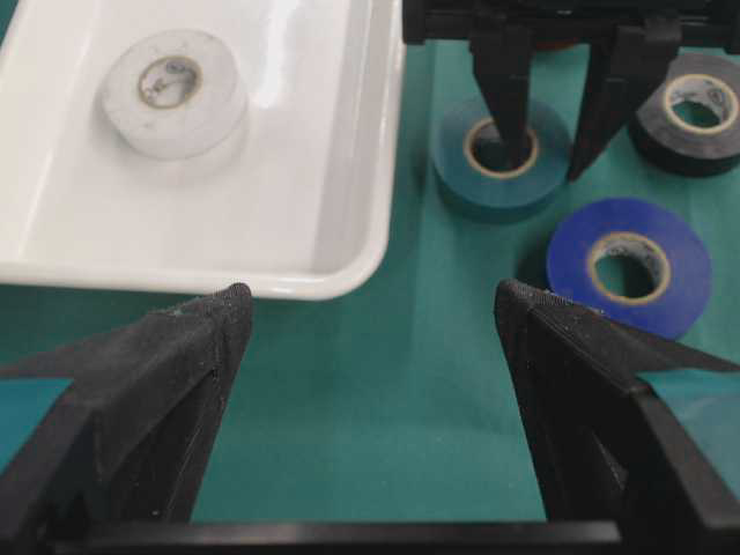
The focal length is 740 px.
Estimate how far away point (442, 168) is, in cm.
37.3
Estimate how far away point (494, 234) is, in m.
0.372
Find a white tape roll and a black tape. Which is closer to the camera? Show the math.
White tape roll: at (174, 91), depth ≈ 40.9 cm
Black tape: at (689, 150), depth ≈ 36.1 cm
Compare the depths: 36.1 < 40.9
Answer: black tape
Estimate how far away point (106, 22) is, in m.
0.456
